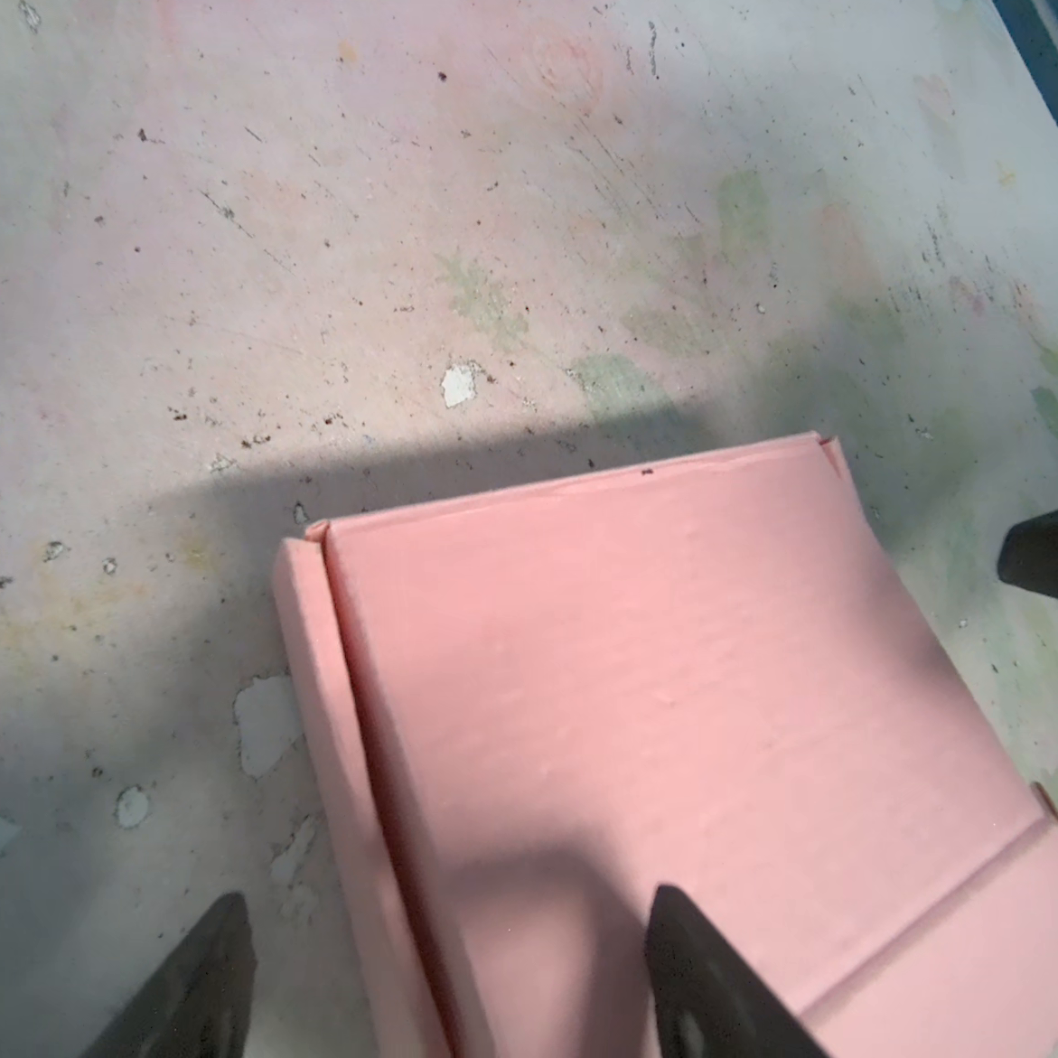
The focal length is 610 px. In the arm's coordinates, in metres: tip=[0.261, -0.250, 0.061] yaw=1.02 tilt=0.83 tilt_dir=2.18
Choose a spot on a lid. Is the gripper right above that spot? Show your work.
Lid: at (680, 705)
Spot straight below the gripper: (438, 919)
Offset right in the picture ≈ 0.050 m
Offset up in the picture ≈ 0.031 m
Picture right, in the arm's axes = (cos(yaw), sin(yaw)) = (cos(1.02), sin(1.02)) = (0.523, 0.852)
Picture up, in the arm's axes = (-sin(yaw), cos(yaw)) = (-0.852, 0.523)
Move = offset right * picture right + offset up * picture up = 0.050 * (0.523, 0.852) + 0.031 * (-0.852, 0.523) = (0.000, 0.059) m
Target = tip + move = (0.261, -0.250) + (0.000, 0.059) = (0.261, -0.191) m
Distance to move = sqrt(0.000^2 + 0.059^2) = 0.059 m
Lined up (within 0.02 m)? 0.059 >= 0.02, so no
